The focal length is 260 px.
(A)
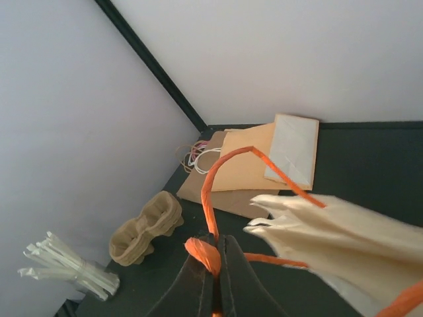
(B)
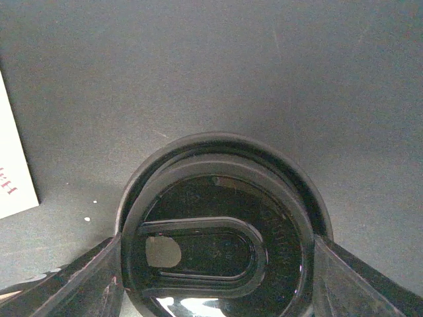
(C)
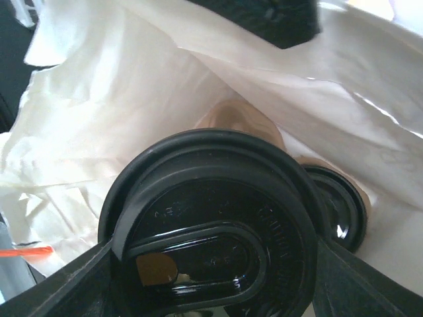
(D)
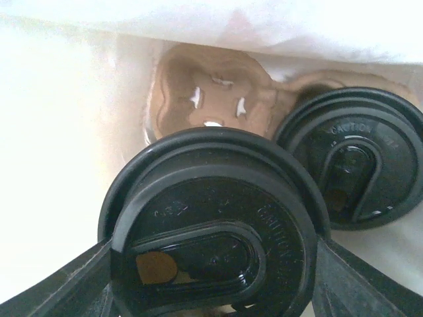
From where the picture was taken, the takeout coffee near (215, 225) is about 9 centimeters away.
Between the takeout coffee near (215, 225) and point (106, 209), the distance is 4 centimeters.
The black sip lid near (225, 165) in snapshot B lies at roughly 9 centimeters from the camera.
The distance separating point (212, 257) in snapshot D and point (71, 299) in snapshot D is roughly 4 centimeters.
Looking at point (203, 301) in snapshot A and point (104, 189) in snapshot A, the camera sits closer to point (203, 301) in snapshot A.
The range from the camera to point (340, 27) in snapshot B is 18 centimeters.
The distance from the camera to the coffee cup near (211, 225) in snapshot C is 9 centimeters.
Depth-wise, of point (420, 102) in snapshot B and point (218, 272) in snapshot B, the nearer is point (218, 272) in snapshot B.
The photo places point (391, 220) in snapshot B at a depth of 17 centimeters.
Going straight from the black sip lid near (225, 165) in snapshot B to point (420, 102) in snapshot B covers 16 centimeters.
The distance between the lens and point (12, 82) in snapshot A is 63 centimeters.
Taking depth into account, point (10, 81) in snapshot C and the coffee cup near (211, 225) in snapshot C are 44 centimeters apart.
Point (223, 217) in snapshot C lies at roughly 9 centimeters from the camera.
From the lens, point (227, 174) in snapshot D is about 8 centimeters away.
